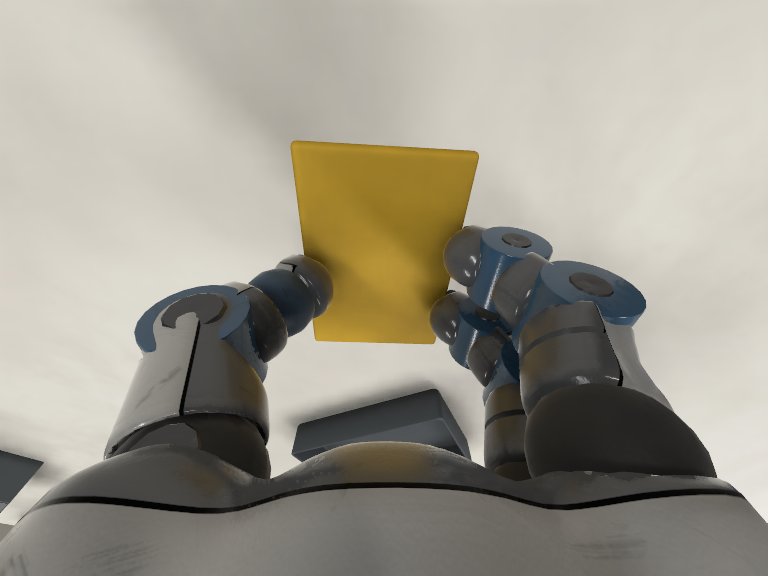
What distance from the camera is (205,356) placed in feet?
0.210

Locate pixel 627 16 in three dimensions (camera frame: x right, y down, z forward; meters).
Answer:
(0.115, -0.129, 0.138)

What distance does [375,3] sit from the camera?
5.27 inches

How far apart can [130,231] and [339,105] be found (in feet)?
0.552

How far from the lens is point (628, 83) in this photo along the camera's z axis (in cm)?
15.3

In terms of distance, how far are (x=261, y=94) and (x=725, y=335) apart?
16.73 inches

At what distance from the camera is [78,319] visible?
249mm

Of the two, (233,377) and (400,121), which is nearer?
(233,377)

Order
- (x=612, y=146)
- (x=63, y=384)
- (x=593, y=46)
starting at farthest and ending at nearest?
1. (x=63, y=384)
2. (x=612, y=146)
3. (x=593, y=46)

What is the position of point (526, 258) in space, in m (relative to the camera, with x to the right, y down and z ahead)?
(0.040, -0.008, 0.082)

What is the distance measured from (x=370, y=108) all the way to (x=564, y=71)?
102mm

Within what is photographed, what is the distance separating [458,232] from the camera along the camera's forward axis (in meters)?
0.099

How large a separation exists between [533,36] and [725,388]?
0.422 meters

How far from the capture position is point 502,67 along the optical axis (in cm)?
14.9

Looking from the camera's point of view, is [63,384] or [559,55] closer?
[559,55]

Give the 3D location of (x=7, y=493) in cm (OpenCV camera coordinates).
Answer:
(-48.2, 26.3, 37.2)

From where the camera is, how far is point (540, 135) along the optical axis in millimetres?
168

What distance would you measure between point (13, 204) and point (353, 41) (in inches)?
9.44

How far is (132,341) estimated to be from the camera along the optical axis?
266mm

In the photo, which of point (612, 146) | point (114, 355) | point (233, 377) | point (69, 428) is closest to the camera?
point (233, 377)

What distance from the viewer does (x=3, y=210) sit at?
0.191 meters

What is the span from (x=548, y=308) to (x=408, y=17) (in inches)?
5.97

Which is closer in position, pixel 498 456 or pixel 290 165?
pixel 498 456
